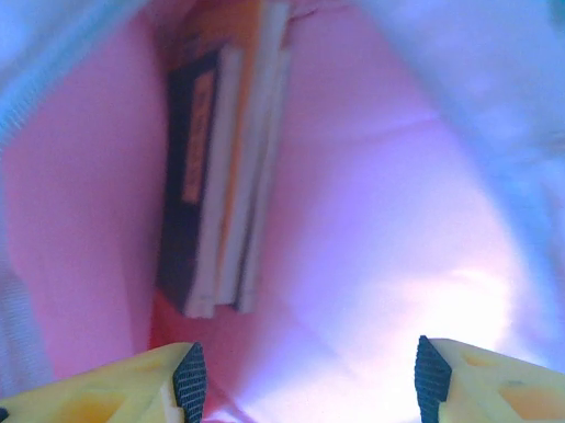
measured depth of the spot at x=396, y=95	25.0 cm
the spot at x=198, y=129 camera distance	30.8 cm
line length the spot at x=349, y=263 to the spot at x=373, y=220	3.1 cm
larger camera distance the spot at x=286, y=213 or the spot at x=373, y=220	The spot at x=286, y=213
